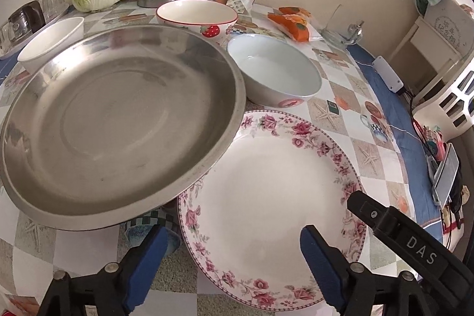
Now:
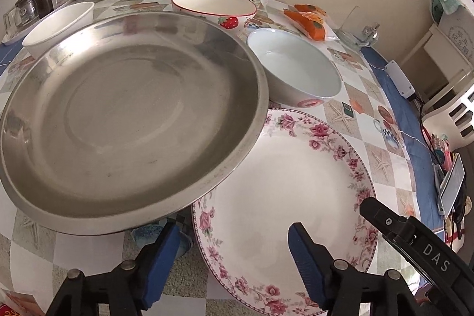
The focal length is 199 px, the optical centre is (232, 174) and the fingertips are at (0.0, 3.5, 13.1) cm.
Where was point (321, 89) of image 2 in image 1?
[302, 89]
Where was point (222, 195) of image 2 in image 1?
[208, 195]
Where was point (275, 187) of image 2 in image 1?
[260, 185]
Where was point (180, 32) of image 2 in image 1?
[164, 43]
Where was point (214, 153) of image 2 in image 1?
[196, 154]
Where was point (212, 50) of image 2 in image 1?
[194, 59]
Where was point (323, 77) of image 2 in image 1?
[305, 77]
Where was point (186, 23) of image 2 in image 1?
[168, 34]
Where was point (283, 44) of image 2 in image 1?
[264, 48]
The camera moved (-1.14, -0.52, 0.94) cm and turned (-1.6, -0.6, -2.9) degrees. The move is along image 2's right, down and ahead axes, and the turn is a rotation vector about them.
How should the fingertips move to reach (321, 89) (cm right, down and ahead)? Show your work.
Same point in image 1: (302, 89)
Lens distortion: too large to triangulate
Estimated depth ~ 19.7 cm
Right of the camera ~ 10.3 cm
Down from the camera ~ -9.8 cm
From the fingertips = (right, down, depth) - fingertips = (10.3, -9.8, 19.7) - (0.0, 3.5, 13.1) = (10.3, -13.3, 6.6) cm
Between the fingers? no
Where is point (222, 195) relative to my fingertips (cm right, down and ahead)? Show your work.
Same point in image 1: (208, 195)
Lens distortion: small
Without the rotation = (208, 195) rotated by (1.6, 0.6, 2.9) degrees = (209, 188)
Shift in x = 209 - 222 = -13 px
Pixels from centre = 209 - 232 = -23 px
Depth = (focal length * move right - pixels from centre * move ahead) / shift = (199 * (-1.14) - (-23) * 0.94) / (-13) = (-226.86 - (-21.62)) / (-13) = -205.24 / (-13) = 15.8 cm
Right of the camera = (x - centre x) * depth / focal length = (222 - 232) * 15.8 / 199 = -0.8 cm
Down from the camera = (y - centre y) * depth / focal length = (195 - 174) * 15.8 / 199 = 1.7 cm
From the fingertips = (right, down, depth) - fingertips = (-0.8, 1.7, 15.8) - (0.0, 3.5, 13.1) = (-0.8, -1.8, 2.7) cm
Between the fingers? no
